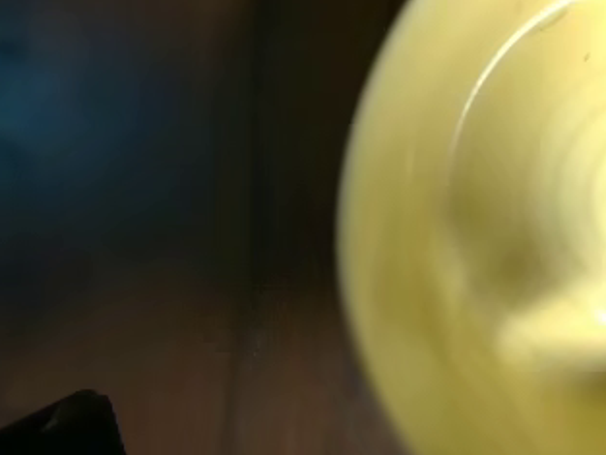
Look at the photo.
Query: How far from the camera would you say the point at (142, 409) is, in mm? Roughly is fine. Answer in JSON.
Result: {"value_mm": 152}
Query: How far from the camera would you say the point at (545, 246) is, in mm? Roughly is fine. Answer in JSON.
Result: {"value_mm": 125}
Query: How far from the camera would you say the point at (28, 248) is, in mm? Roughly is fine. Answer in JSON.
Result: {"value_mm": 148}
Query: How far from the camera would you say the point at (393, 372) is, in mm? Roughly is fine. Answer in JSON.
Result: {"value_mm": 99}
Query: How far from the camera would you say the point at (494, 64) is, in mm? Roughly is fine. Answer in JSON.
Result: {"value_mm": 119}
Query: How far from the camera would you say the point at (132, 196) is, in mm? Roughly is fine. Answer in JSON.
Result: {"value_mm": 140}
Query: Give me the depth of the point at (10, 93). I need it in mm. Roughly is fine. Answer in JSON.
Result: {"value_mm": 140}
